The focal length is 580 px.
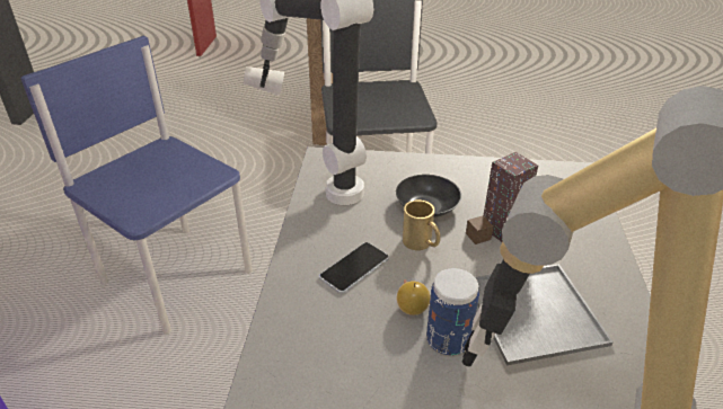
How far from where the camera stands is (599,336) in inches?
43.40

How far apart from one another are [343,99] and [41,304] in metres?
1.552

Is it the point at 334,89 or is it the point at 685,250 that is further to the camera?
the point at 334,89

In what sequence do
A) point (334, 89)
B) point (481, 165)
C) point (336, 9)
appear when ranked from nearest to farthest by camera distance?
point (336, 9) < point (334, 89) < point (481, 165)

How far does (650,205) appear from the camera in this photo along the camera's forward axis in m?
2.634

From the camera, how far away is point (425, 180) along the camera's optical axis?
4.785 ft

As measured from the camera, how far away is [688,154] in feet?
1.884

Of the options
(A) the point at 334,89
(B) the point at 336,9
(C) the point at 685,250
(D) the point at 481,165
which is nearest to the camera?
(C) the point at 685,250

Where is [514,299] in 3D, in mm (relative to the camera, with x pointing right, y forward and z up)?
(218, 827, -134)

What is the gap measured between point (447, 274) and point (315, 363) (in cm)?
28.6

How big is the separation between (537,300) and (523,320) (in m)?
0.066

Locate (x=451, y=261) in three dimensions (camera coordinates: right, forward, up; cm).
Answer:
(19.6, 126.7, -12.4)

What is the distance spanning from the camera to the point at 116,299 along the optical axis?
2.175 metres

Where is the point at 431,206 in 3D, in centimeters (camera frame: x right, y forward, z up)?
(15.4, 127.5, -0.5)

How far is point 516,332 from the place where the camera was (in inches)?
43.65

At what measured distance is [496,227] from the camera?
1.311 metres

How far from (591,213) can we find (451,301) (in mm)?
358

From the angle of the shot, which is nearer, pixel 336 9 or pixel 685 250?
pixel 685 250

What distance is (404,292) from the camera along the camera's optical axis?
44.09 inches

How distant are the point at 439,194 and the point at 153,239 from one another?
1455 millimetres

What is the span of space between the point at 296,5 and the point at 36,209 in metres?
1.866

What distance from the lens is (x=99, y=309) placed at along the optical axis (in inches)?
84.10
